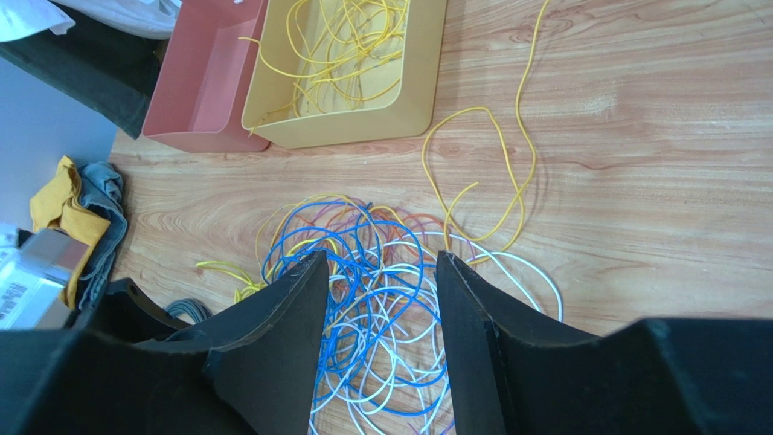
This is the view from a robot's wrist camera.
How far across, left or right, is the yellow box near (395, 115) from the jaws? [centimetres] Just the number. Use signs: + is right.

1.1

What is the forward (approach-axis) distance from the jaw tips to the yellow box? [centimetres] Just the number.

17.1

